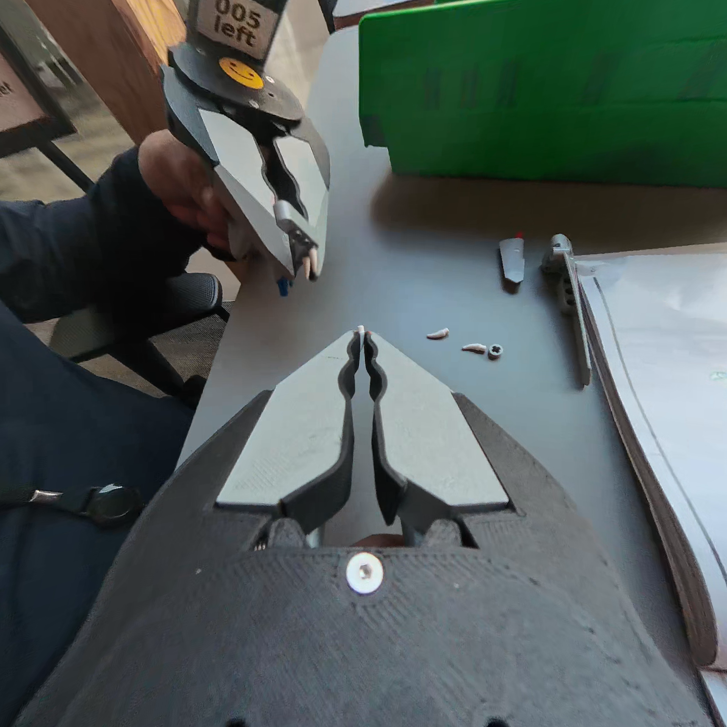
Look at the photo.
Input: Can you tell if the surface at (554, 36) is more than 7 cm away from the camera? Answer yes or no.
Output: yes
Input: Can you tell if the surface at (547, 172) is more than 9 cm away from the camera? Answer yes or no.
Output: yes
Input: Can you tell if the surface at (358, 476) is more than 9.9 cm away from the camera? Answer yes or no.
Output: yes
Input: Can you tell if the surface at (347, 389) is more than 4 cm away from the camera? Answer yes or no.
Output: yes
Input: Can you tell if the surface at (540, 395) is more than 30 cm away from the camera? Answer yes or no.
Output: no
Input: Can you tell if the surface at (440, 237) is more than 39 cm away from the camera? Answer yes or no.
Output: no
